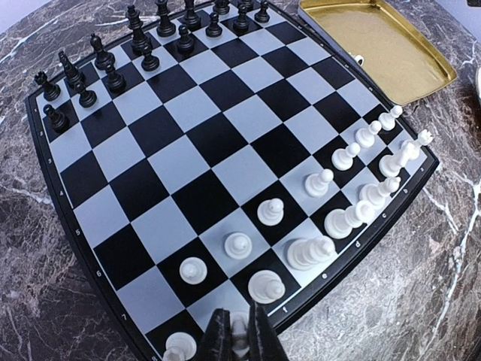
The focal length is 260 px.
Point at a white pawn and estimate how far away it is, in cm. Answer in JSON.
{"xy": [316, 184], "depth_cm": 15.8}
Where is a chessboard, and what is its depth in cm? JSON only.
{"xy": [161, 165], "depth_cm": 16.7}
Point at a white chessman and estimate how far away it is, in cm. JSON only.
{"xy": [374, 193], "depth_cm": 15.6}
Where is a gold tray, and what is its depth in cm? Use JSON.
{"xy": [403, 63], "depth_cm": 24.3}
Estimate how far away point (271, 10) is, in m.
0.236
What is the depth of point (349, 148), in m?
0.156
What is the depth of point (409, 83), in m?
0.233
